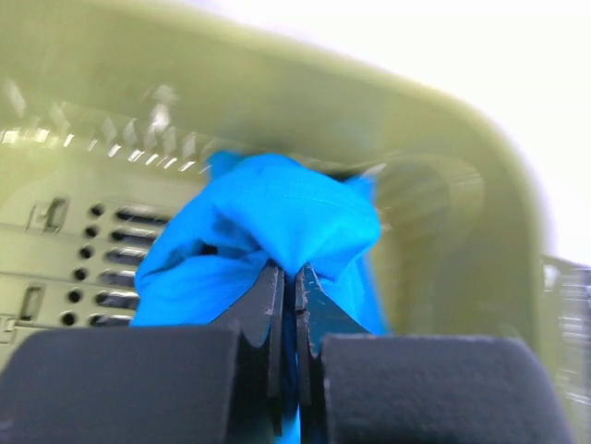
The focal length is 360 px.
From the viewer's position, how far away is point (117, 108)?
0.230 meters

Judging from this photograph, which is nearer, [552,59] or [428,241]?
[428,241]

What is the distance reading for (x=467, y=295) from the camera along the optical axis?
8.97 inches

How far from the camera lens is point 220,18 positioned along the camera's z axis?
0.160 metres

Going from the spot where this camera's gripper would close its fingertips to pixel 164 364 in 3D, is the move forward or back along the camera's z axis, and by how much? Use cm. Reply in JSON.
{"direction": "back", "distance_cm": 11.2}

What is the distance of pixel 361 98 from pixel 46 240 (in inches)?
9.22

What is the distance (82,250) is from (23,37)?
0.459ft

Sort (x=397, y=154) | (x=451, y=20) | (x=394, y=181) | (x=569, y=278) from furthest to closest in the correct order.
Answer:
(x=451, y=20)
(x=394, y=181)
(x=397, y=154)
(x=569, y=278)

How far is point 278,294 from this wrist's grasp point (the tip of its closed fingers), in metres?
0.048

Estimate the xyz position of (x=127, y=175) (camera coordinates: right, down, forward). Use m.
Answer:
(-0.129, -0.038, 0.274)

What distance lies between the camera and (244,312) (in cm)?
9.2

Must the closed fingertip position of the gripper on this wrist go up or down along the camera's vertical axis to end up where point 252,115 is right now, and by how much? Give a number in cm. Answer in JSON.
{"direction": "up", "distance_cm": 8.8}

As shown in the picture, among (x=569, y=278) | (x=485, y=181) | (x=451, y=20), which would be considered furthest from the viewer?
(x=451, y=20)

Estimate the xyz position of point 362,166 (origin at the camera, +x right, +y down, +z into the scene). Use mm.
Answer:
(48, -43, 263)

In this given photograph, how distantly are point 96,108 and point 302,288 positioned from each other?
8.07 inches

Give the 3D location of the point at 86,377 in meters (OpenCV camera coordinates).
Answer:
(-0.019, 0.014, 0.032)

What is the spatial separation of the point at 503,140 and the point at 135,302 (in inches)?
10.27

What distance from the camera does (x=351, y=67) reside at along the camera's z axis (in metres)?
0.178

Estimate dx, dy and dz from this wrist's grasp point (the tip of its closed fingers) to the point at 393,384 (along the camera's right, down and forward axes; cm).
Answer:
(1.2, -0.3, -11.3)

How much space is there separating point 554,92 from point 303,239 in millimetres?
350

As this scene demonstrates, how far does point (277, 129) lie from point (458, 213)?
0.430ft

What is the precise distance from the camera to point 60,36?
17.6 centimetres

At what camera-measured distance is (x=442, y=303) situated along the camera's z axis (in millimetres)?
249

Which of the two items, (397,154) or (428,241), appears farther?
(428,241)

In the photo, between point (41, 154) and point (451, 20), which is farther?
point (451, 20)

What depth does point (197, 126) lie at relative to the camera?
241mm

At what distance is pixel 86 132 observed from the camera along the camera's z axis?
258mm
